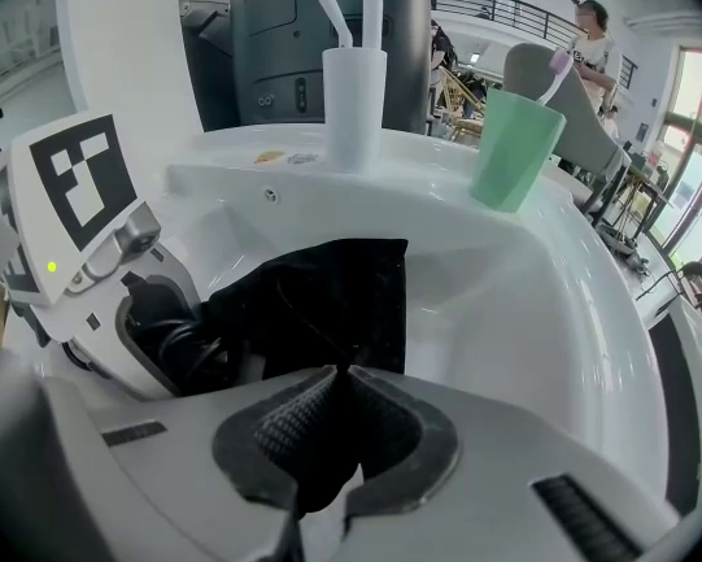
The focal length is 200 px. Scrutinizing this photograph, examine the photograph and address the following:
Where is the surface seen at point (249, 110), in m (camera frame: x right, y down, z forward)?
(-0.287, -0.484, 0.399)

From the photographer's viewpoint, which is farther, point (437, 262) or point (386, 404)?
point (437, 262)

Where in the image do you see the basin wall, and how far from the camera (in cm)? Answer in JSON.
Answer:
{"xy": [510, 299], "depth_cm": 14.4}

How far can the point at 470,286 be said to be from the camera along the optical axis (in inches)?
7.42

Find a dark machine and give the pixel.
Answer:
(322, 27)

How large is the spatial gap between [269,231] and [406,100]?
0.429 meters

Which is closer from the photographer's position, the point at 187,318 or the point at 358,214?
the point at 187,318

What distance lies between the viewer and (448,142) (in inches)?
7.06

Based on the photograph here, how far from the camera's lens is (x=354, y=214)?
0.191m

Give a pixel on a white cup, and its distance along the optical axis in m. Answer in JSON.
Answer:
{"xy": [352, 105], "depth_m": 0.128}

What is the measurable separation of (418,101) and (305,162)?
0.399m

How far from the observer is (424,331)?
0.220m

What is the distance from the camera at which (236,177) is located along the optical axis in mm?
215

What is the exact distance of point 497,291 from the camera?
0.164 meters

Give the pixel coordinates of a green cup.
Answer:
(515, 149)

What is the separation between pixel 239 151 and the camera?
0.241 m

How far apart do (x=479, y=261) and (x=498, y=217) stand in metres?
0.045

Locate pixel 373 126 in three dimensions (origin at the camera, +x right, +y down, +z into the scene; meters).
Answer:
(0.021, -0.140, 0.147)

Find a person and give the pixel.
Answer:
(593,20)

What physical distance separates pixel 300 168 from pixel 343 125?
0.070 metres

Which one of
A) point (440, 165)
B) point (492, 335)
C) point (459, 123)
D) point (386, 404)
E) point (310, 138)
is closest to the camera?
point (386, 404)

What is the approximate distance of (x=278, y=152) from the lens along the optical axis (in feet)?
0.736
